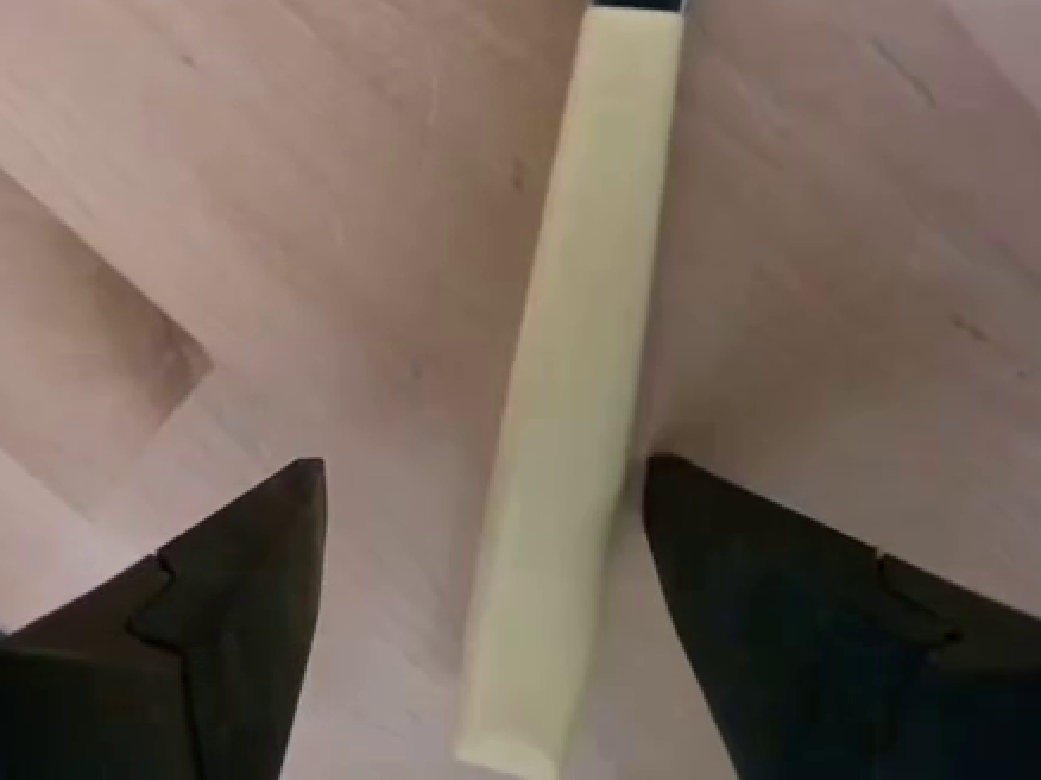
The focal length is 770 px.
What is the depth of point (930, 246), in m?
0.07
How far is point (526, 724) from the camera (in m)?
0.10
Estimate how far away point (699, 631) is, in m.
0.09
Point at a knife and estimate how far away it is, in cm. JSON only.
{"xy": [562, 376], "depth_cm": 7.9}
